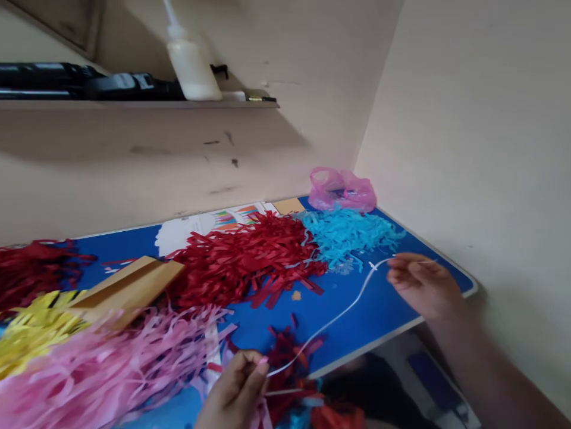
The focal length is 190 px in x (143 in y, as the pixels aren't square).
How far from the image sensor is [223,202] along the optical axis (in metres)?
0.682

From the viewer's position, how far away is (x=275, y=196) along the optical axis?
2.390 feet

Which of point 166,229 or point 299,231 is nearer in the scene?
point 299,231

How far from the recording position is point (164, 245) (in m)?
0.572

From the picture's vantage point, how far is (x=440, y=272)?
23.0cm

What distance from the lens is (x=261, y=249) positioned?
489mm

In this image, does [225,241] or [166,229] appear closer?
[225,241]

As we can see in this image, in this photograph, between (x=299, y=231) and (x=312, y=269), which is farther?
(x=299, y=231)

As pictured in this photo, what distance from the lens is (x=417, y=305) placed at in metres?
0.239

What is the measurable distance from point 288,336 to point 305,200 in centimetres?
50.9

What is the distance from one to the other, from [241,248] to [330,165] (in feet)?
1.547

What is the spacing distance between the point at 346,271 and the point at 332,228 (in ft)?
0.491

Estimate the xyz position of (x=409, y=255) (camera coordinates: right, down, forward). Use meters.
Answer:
(0.172, 0.076, 0.238)

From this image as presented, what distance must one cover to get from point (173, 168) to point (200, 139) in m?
0.125

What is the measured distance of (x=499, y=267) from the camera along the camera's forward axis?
42.3cm

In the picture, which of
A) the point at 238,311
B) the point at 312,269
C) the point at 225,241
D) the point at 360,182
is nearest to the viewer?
the point at 238,311

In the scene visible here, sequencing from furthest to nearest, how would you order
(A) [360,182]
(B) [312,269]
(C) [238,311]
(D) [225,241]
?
(A) [360,182]
(D) [225,241]
(B) [312,269]
(C) [238,311]

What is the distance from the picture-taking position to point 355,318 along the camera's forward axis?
1.267 feet

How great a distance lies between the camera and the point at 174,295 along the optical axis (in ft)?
1.468

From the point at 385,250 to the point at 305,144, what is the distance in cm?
48.6

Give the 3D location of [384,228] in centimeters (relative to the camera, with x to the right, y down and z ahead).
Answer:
(28.1, 5.1, 49.9)

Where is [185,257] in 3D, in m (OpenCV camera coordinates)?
(-0.246, 0.144, 0.512)

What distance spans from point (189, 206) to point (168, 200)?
6.1 centimetres
